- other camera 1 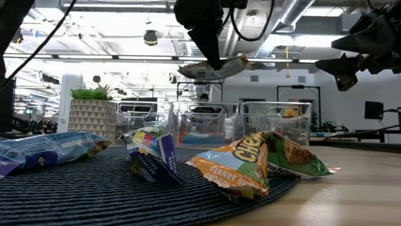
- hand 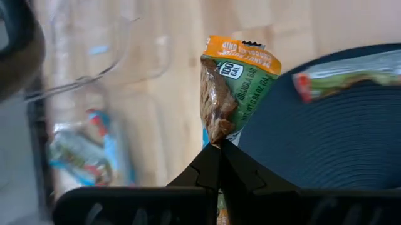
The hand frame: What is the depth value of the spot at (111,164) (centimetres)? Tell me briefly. Its depth is about 29.9 cm.
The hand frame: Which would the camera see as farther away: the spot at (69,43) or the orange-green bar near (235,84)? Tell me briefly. I think the spot at (69,43).
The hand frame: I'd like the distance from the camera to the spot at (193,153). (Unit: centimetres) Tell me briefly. 27.8 cm.
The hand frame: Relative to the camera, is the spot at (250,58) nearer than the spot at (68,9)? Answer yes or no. Yes
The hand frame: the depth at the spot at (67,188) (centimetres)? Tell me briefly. 36.1 cm, roughly.
